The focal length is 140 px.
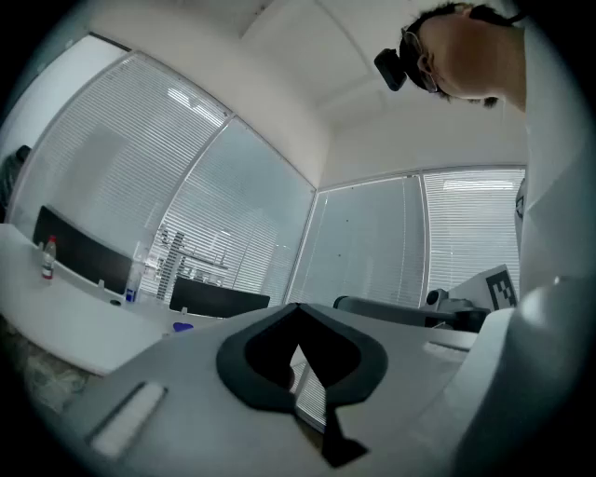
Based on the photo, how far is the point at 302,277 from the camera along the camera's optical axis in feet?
4.40

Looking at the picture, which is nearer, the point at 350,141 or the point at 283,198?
the point at 283,198

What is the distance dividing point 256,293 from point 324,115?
2537 millimetres

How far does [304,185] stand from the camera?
148.1 centimetres

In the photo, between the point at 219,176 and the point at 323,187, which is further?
the point at 323,187

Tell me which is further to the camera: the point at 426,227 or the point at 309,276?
the point at 309,276

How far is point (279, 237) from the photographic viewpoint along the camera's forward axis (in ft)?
4.21

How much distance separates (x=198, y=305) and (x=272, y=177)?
1158 millimetres

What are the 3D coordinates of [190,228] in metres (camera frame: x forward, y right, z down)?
(0.772, -0.693, -0.051)

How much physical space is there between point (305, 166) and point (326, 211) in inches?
22.67

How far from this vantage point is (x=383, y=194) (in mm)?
1103

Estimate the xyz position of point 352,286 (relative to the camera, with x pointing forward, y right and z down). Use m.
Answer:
(1.009, 0.415, 0.384)

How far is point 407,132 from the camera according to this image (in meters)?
1.11

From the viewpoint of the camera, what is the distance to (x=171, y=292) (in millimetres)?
676

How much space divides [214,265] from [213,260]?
0.113 ft

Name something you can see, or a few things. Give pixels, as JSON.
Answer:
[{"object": "blue lid", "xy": [182, 327]}]

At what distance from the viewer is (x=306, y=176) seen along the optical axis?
1502mm

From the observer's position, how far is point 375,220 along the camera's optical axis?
3.524 feet
